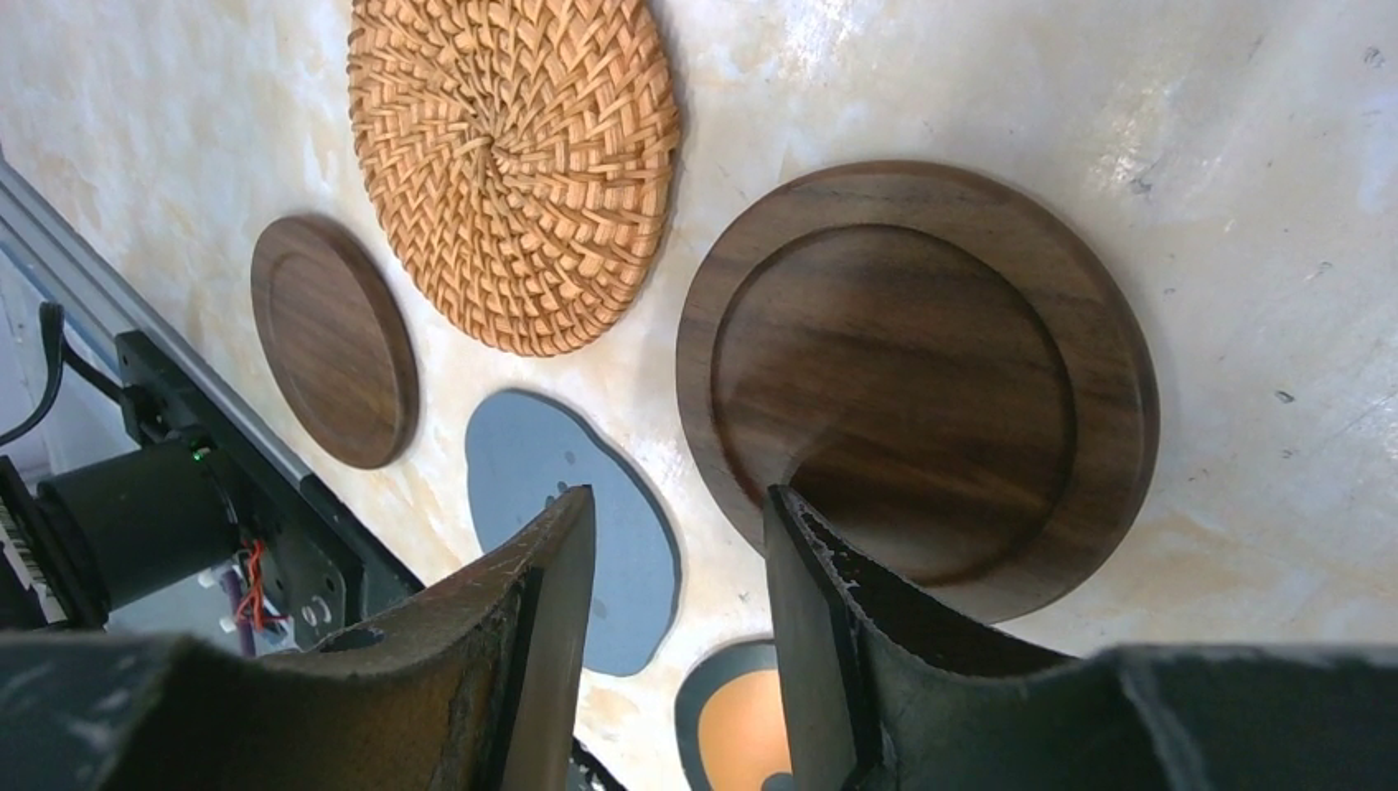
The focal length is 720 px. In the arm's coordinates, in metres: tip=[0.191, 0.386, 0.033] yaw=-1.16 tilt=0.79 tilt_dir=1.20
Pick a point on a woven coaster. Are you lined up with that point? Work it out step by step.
Woven coaster: at (511, 102)
Where the gripper would land, going straight down: (716, 475)
Gap right in the picture: about -0.054 m
Gap up in the picture: about 0.078 m
Picture right, in the arm's axes = (cos(yaw), sin(yaw)) = (cos(-1.16), sin(-1.16)) = (0.399, -0.917)
Picture up, in the arm's axes = (-sin(yaw), cos(yaw)) = (0.917, 0.399)
Move = gap right * picture right + gap up * picture up = -0.054 * (0.399, -0.917) + 0.078 * (0.917, 0.399) = (0.050, 0.081) m
New position = tip + move = (0.191, 0.386) + (0.050, 0.081) = (0.241, 0.467) m
Length of the move = sqrt(0.050^2 + 0.081^2) = 0.095 m
Lined up (within 0.02 m)? 0.095 >= 0.02, so no
